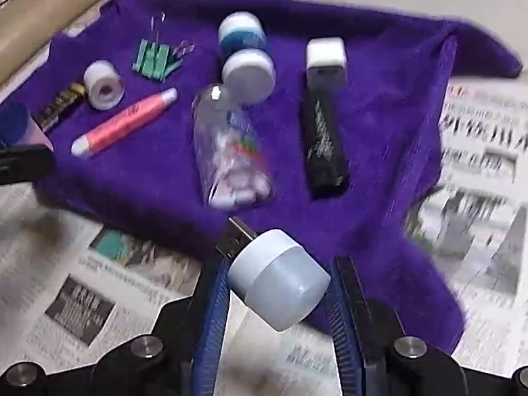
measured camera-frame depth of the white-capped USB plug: 4.3 inches
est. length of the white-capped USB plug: 1.4 inches
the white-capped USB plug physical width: 0.9 inches
